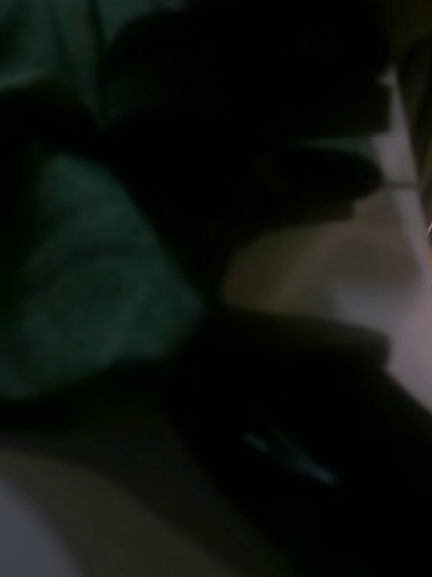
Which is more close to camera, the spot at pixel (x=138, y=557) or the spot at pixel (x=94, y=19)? The spot at pixel (x=138, y=557)
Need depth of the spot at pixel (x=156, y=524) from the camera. 4.4 inches
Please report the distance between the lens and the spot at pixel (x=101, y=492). 4.4 inches
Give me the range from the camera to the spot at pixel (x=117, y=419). 4.4 inches
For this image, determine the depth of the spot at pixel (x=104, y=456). 4.5 inches
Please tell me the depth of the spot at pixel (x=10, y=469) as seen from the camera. 4.4 inches
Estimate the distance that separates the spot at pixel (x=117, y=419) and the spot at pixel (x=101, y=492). 0.4 inches
